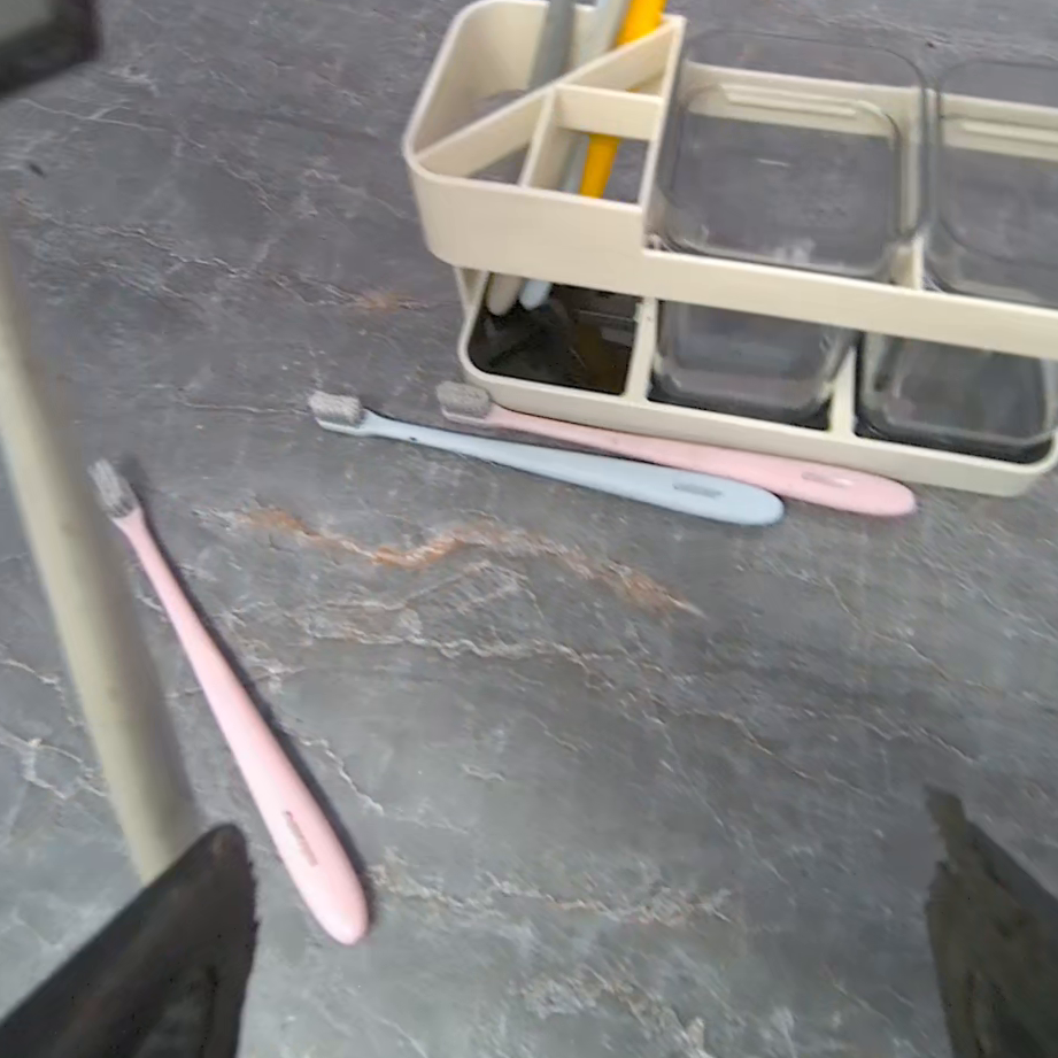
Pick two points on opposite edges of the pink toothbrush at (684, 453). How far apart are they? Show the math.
Physical span ≈ 18.4 cm
Edges: (437, 398), (915, 505)
Span in pixels = √((915 - 437)² + (505 - 398)²) = 490 px
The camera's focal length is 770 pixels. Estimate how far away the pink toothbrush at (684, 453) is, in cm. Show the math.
Distance from the camera = focal length · physical span / span in pixels = 770 · 18.4 / 490 = 28.9 cm
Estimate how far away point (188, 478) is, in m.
0.303
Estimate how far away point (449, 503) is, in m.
0.297
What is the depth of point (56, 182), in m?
0.377
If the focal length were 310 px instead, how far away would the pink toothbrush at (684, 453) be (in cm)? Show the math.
Distance from the camera = focal length · physical span / span in pixels = 310 · 18.4 / 490 = 11.6 cm
